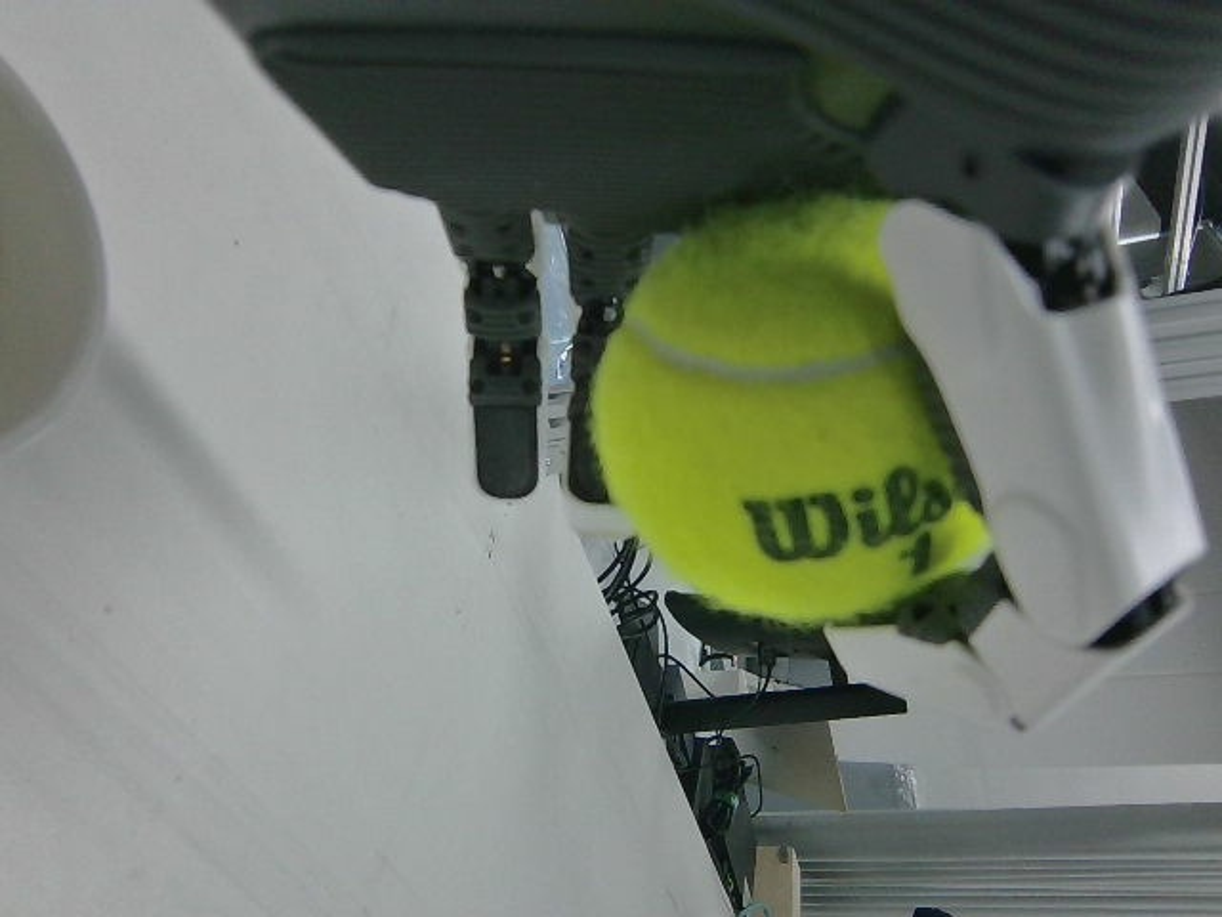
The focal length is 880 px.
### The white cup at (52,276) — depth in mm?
190 mm or so.

